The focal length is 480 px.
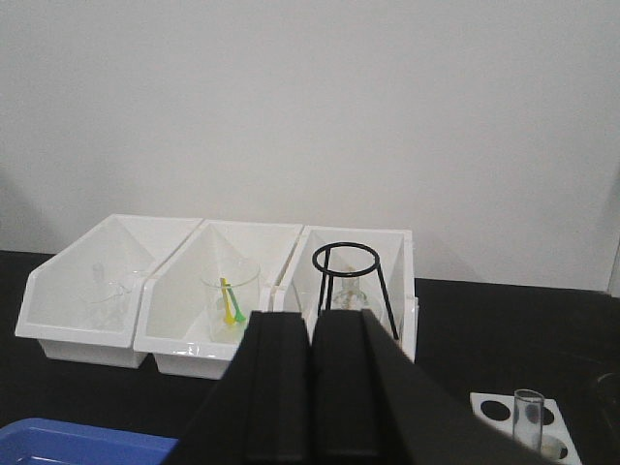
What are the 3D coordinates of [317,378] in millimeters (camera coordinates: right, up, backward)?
(1, -30, -90)

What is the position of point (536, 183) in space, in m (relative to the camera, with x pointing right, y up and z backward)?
(0.313, 0.048, -0.672)

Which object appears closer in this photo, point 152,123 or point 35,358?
point 35,358

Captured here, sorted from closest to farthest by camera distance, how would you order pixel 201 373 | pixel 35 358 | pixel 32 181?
pixel 201 373 < pixel 35 358 < pixel 32 181

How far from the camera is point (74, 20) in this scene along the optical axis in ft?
2.34

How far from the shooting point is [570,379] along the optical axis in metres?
0.55

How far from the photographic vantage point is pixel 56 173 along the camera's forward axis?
829 millimetres

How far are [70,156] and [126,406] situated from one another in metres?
0.46

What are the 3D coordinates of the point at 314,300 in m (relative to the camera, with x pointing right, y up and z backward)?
(0.006, -0.118, -0.688)

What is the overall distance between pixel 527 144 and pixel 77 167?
27.68 inches

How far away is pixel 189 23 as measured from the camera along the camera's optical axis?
2.230 feet

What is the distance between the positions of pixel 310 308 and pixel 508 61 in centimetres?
41.8

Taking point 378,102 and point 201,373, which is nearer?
point 201,373

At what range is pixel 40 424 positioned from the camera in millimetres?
482

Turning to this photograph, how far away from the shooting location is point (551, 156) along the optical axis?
2.147 ft

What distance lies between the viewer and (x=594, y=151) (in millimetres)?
641

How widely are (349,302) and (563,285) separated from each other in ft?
1.17

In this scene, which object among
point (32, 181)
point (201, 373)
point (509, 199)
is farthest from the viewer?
point (32, 181)

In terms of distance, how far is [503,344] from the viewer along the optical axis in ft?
2.02

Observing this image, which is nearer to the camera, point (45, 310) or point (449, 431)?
point (449, 431)

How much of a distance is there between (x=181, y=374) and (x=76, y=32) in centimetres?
52.2

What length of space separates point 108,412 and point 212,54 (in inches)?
18.98

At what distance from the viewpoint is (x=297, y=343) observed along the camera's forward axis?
0.325ft
